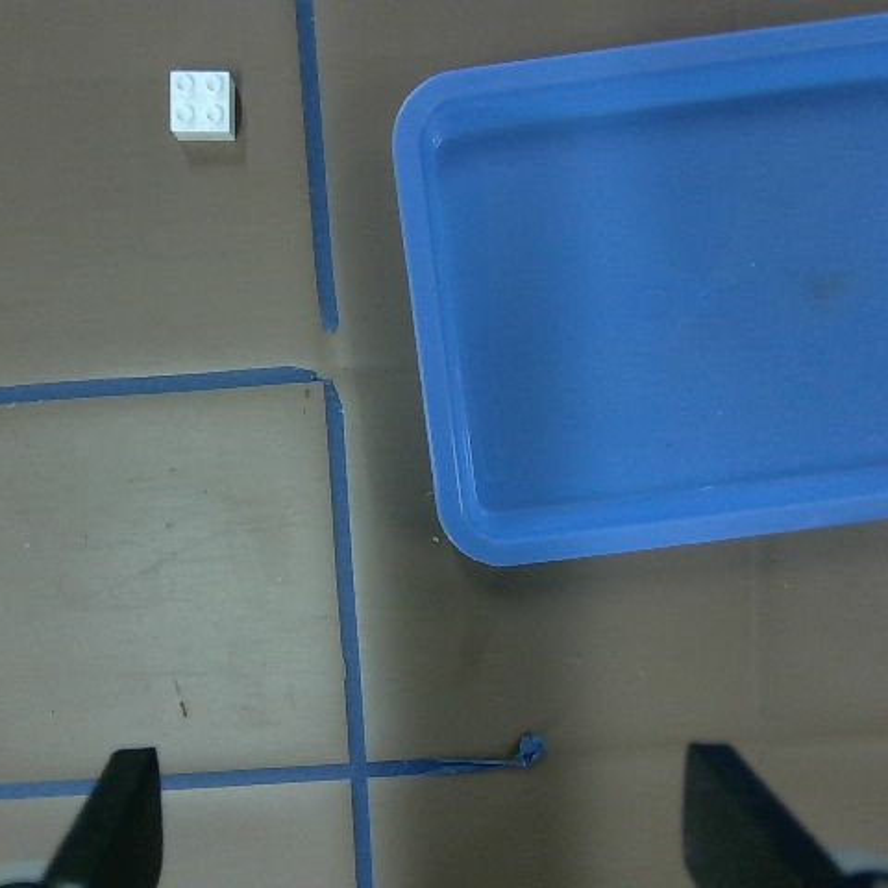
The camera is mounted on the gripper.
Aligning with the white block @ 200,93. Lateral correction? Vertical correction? Left: 101 mm / up: 214 mm
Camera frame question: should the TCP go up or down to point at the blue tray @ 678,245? Up
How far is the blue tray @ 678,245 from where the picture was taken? 485 mm
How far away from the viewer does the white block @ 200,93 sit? 465 mm
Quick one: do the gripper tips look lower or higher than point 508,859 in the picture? Higher
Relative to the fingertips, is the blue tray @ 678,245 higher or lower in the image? Higher
